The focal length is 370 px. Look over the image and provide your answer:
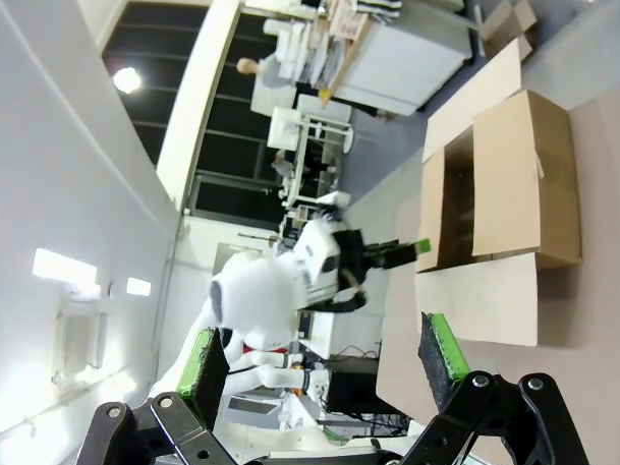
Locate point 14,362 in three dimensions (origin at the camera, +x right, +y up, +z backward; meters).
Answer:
(-1.855, -0.800, -1.677)

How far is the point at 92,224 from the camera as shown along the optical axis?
2720mm

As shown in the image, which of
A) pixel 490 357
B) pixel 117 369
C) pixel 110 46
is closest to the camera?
pixel 490 357

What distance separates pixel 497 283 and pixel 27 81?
7.420 feet

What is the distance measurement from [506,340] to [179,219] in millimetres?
5419

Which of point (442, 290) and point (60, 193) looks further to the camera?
point (60, 193)

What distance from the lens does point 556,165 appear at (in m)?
0.46

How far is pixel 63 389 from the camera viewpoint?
2.32m

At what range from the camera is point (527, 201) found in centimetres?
45.1

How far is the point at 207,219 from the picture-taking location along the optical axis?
545.4cm

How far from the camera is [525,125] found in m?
0.47

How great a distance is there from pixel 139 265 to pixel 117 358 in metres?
1.14

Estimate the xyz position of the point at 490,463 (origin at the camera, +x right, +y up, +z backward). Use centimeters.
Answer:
(29.4, -37.4, -46.7)

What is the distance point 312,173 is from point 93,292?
10.037ft

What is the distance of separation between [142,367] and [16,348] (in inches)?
114.25

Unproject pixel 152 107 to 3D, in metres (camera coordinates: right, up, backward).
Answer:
(-2.442, 1.955, -5.163)

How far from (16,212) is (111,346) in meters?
2.19

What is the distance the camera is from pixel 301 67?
2.42 metres

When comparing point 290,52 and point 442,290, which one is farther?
point 290,52

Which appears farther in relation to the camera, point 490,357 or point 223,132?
point 223,132

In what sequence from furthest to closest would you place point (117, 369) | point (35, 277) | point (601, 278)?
1. point (117, 369)
2. point (35, 277)
3. point (601, 278)

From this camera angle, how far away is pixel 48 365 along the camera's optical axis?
6.931 ft

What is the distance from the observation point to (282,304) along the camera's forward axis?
51.5 cm
